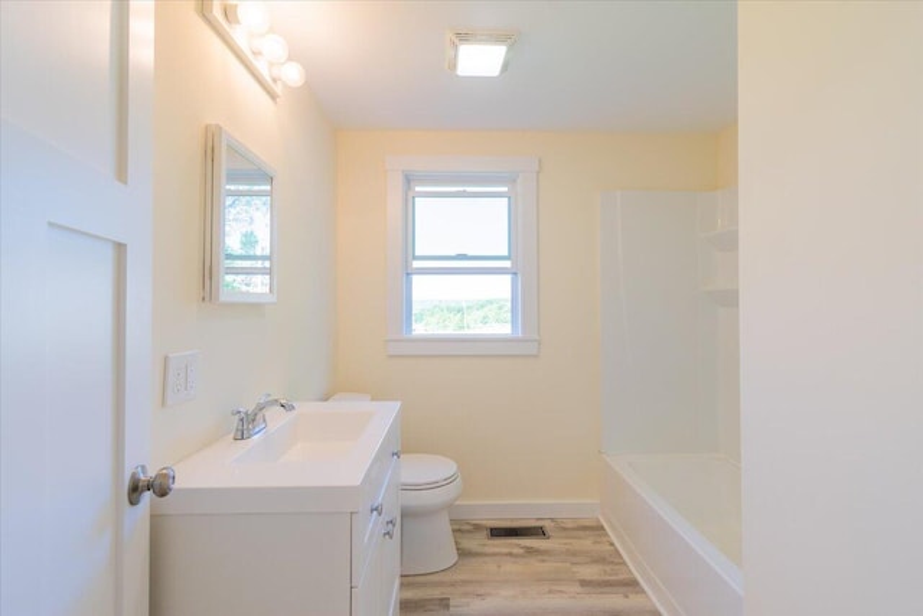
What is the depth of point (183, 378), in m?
1.13
